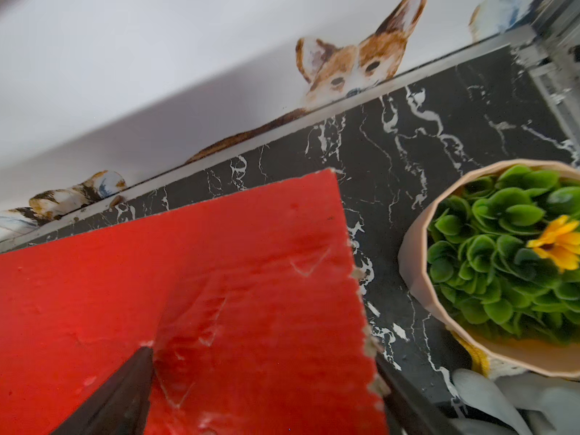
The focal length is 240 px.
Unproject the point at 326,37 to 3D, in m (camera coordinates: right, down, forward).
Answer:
(0.040, -0.192, 0.288)

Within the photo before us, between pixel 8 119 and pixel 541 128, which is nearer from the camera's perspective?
pixel 8 119

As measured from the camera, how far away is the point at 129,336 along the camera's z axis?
0.088m

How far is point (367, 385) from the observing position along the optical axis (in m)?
0.068

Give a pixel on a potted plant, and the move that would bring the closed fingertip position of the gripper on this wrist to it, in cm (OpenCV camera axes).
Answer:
(521,264), offset (17.7, -2.0, 10.6)

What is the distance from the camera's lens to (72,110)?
25.6 centimetres

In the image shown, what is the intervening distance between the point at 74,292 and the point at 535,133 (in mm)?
462

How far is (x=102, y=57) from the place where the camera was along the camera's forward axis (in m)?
0.218

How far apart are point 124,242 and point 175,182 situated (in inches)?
11.92

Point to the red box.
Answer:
(182, 282)

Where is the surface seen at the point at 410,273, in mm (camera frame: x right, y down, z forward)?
(112, 50, 248)

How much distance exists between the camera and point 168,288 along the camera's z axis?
90 mm

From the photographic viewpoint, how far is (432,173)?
1.090 ft

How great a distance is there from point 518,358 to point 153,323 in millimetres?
235

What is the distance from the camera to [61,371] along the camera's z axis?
0.302 feet

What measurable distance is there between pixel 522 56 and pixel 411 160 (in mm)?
189

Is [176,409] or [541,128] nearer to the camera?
[176,409]

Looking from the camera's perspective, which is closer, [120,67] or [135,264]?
[135,264]

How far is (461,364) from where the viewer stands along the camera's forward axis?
29.1 centimetres
